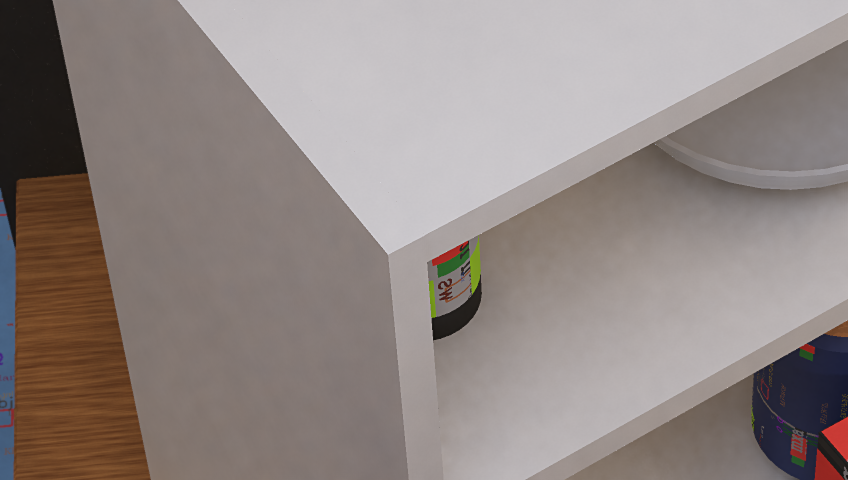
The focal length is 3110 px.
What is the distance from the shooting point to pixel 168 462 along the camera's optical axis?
1517 mm

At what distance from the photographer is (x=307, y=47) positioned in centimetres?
112.2

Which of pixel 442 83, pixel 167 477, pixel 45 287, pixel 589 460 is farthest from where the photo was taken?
pixel 45 287

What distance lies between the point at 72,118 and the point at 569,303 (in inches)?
22.69

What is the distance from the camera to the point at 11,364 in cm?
276.5

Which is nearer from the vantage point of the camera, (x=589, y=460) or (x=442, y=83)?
(x=442, y=83)

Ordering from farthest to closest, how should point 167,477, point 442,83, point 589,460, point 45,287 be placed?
point 45,287, point 167,477, point 589,460, point 442,83

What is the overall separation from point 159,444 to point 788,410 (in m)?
0.323

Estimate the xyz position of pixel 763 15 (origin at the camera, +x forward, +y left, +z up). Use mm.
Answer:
(1121, -122, 81)

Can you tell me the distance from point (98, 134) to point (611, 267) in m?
0.232

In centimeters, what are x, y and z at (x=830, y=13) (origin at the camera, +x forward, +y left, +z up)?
(112.0, -14.6, 8.2)

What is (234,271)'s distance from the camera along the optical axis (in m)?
1.244

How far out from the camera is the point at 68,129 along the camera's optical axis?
1779mm

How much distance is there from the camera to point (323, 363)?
46.93 inches

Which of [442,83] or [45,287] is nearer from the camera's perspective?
[442,83]

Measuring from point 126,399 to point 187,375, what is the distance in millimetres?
313

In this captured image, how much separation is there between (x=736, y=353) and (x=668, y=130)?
0.553 ft

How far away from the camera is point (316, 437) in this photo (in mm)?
1252

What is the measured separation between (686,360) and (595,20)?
18.1 cm

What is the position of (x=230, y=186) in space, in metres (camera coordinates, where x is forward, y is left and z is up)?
(1.192, 0.074, 0.021)

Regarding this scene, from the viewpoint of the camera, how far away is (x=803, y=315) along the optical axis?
1.256m

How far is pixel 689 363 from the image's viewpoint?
1.244 metres

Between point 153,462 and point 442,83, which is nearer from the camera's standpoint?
point 442,83
